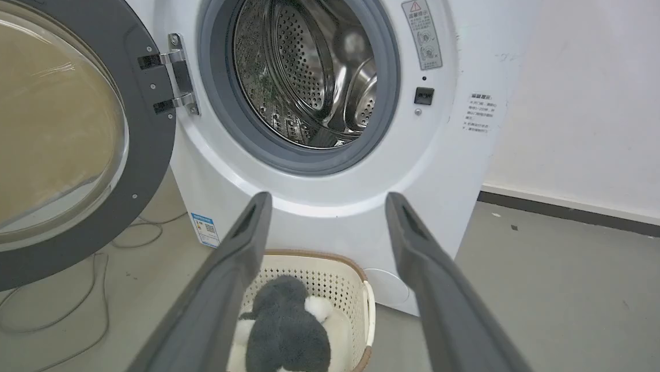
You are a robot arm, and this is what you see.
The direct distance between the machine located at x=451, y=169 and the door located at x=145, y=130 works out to 47.9cm.
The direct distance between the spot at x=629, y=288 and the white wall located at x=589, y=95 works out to 48.6cm.
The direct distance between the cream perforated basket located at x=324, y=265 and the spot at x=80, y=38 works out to 52.7cm.
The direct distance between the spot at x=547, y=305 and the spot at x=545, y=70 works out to 56.8cm.
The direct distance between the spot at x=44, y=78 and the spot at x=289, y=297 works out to 49.0cm.
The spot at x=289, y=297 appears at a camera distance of 54.1cm.
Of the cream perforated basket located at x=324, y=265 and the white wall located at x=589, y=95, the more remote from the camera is the white wall.
